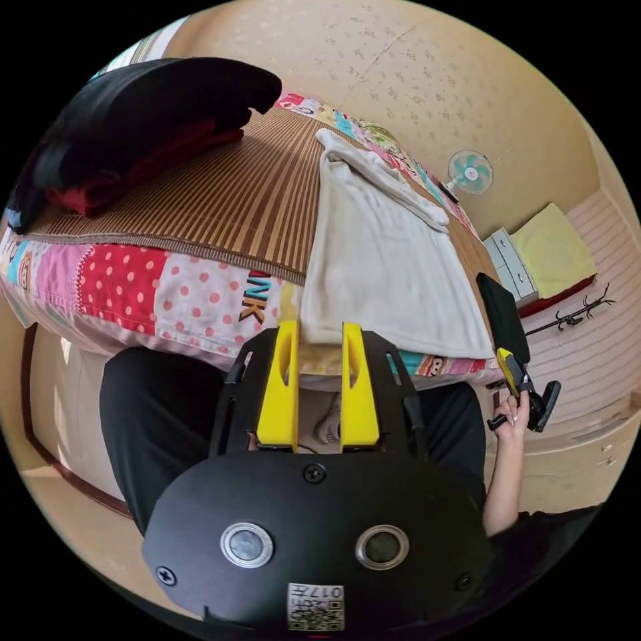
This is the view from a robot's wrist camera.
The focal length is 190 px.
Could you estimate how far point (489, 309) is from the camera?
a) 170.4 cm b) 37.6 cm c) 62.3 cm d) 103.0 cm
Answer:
c)
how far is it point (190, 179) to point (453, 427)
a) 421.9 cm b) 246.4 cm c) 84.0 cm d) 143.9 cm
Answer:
c)
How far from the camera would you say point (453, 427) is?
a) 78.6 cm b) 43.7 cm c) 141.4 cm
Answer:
b)
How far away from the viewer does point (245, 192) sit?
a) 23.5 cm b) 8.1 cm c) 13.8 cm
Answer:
a)
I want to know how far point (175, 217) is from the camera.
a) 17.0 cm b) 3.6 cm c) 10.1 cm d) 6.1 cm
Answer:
a)
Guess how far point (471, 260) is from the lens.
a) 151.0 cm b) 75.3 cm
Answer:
b)
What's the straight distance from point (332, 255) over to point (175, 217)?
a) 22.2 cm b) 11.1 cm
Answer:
a)
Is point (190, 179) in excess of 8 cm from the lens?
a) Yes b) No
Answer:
a)
